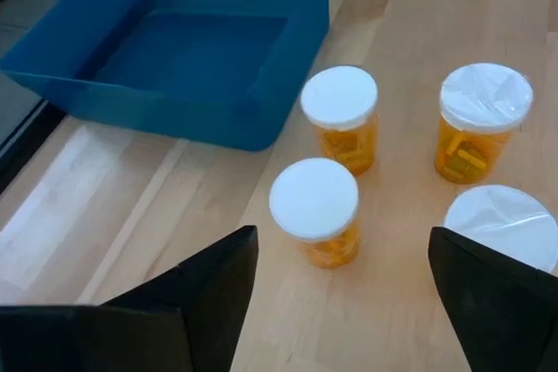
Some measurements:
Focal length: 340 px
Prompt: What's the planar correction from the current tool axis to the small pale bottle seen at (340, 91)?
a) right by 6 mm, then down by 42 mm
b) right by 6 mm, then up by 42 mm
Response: b

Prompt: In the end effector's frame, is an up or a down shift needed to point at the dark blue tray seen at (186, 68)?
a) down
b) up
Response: b

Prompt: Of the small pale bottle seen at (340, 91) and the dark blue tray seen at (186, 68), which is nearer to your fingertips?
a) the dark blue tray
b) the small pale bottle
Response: b

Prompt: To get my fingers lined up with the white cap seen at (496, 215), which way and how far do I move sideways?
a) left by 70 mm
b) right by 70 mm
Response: b

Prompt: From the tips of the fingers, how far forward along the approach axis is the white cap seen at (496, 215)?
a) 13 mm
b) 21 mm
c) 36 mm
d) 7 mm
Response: c

